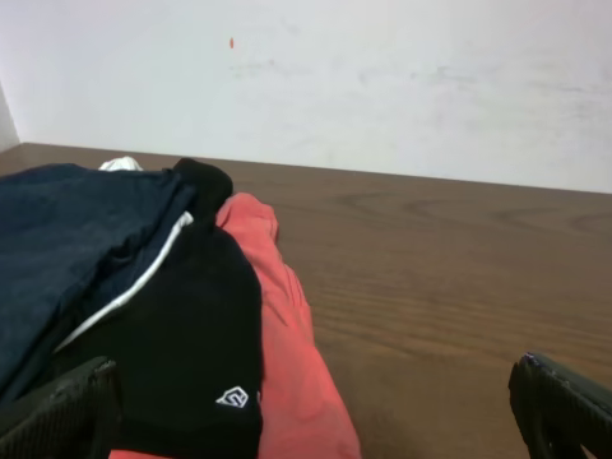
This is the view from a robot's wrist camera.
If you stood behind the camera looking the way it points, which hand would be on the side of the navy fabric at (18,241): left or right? left
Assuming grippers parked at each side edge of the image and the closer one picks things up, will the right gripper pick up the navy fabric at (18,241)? no
